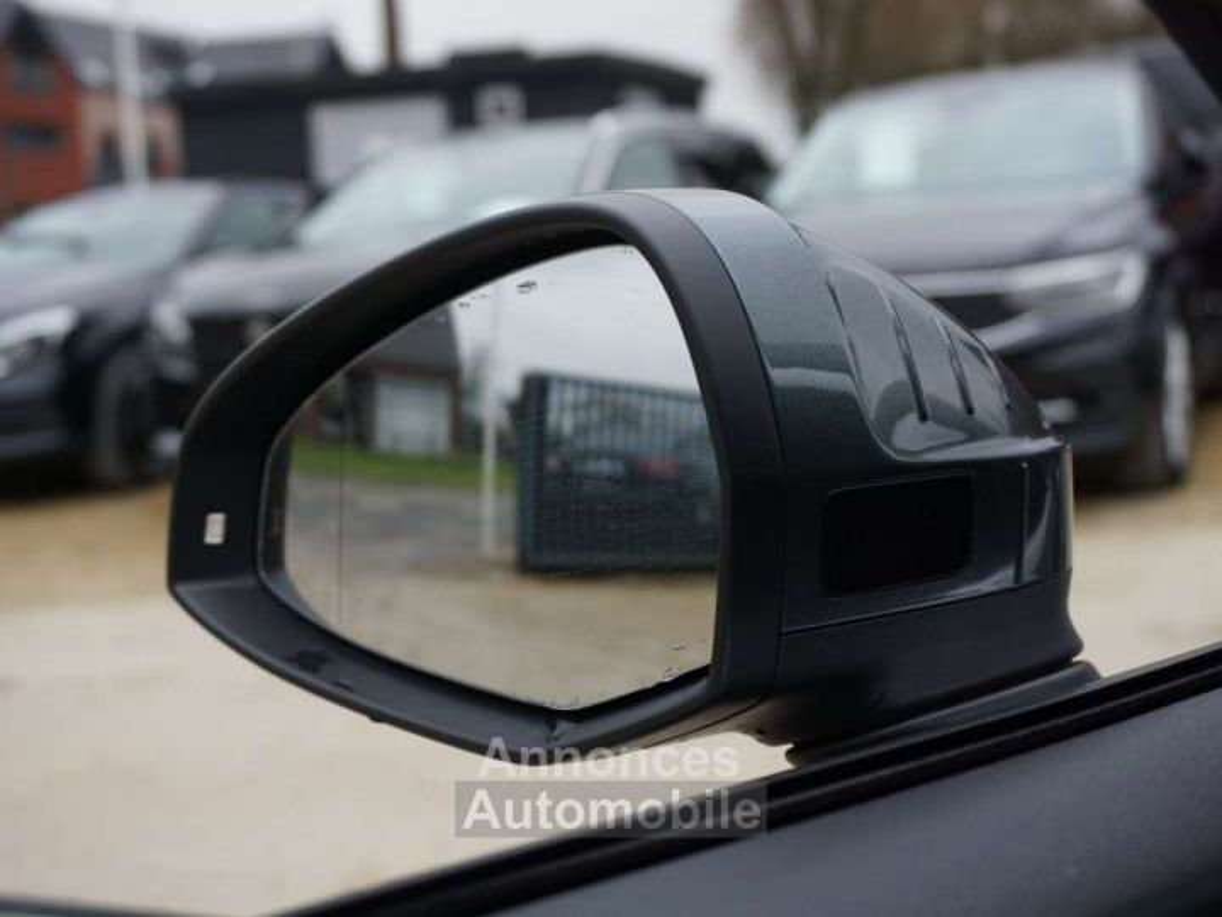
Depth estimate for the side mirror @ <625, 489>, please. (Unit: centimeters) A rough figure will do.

Roughly 57 cm

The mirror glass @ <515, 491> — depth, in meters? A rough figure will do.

Roughly 0.60 m

